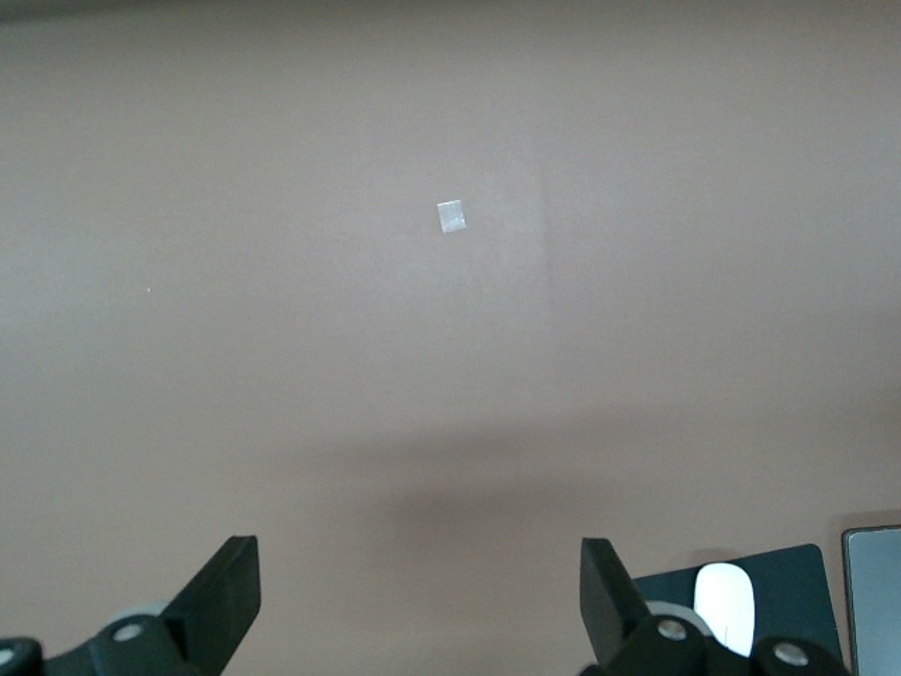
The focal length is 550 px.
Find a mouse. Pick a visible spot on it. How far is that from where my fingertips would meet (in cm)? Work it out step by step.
Where the fingertips would meet: pixel (420, 550), depth ≈ 16.4 cm
Mouse: pixel (725, 610), depth ≈ 55.0 cm
Forward = object depth - fingertip depth = 55.0 - 16.4 = 38.6 cm
Right of the fingertips ≈ 28.6 cm
Down from the fingertips ≈ 20.9 cm
Straight-line distance = sqrt(forward^2 + right^2 + down^2) = sqrt(38.6^2 + 28.6^2 + 20.9^2) = 52.4 cm
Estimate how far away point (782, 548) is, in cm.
55.5
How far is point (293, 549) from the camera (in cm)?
57.8
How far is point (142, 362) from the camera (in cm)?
57.3
